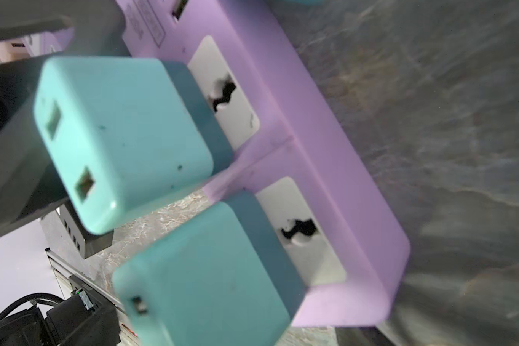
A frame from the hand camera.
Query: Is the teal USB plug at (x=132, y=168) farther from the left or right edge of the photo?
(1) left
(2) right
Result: 2
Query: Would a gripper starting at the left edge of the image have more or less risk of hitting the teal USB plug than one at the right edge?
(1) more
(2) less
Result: 1
